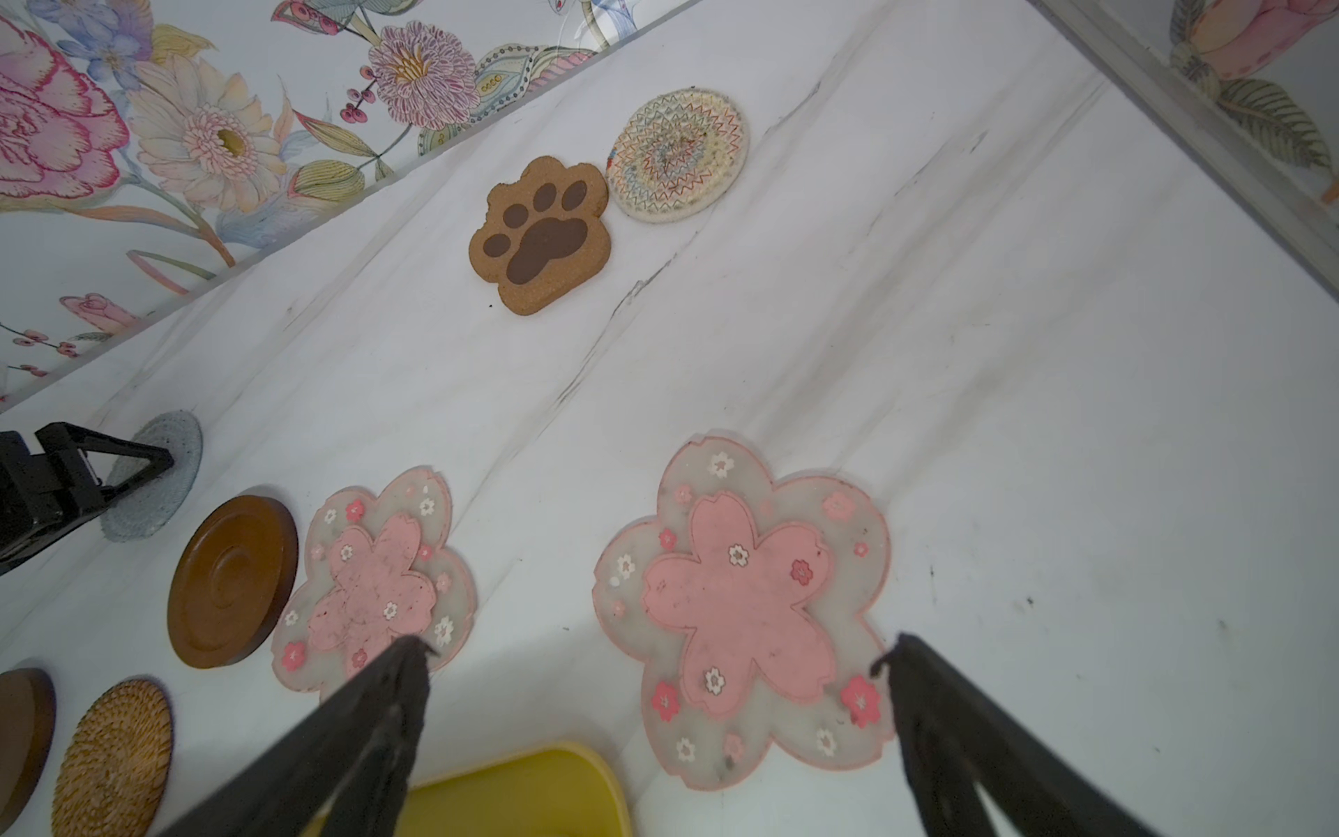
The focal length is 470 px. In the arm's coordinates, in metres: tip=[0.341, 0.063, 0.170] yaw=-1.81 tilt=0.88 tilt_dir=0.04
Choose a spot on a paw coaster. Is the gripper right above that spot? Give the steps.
Paw coaster: at (541, 242)
Where the gripper would land: (746, 619)
Error right in the image ≈ -0.130 m
Error up in the image ≈ 0.237 m
Image right, in the arm's axes = (cos(yaw), sin(yaw)) = (cos(-1.81), sin(-1.81)) = (-0.237, -0.972)
Image up, in the arm's axes = (-sin(yaw), cos(yaw)) = (0.972, -0.237)
Move = error right · image right + error up · image up = -0.130 · (-0.237, -0.972) + 0.237 · (0.972, -0.237) = (0.261, 0.070) m
Target = tip + move = (0.341, 0.063) + (0.261, 0.070) = (0.602, 0.133) m
Distance to move = √(0.261² + 0.070²) = 0.270 m
Lined up (within 0.02 m)? 0.270 ≥ 0.02, so no
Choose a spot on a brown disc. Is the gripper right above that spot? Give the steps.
Brown disc: at (239, 559)
Where the gripper would land: (746, 619)
Error right in the image ≈ -0.362 m
Error up in the image ≈ 0.034 m
Image right, in the arm's axes = (cos(yaw), sin(yaw)) = (cos(-1.81), sin(-1.81)) = (-0.237, -0.972)
Image up, in the arm's axes = (-sin(yaw), cos(yaw)) = (0.972, -0.237)
Move = error right · image right + error up · image up = -0.362 · (-0.237, -0.972) + 0.034 · (0.972, -0.237) = (0.119, 0.344) m
Target = tip + move = (0.341, 0.063) + (0.119, 0.344) = (0.460, 0.407) m
Distance to move = √(0.119² + 0.344²) = 0.364 m
Lined up (within 0.02 m)? 0.364 ≥ 0.02, so no
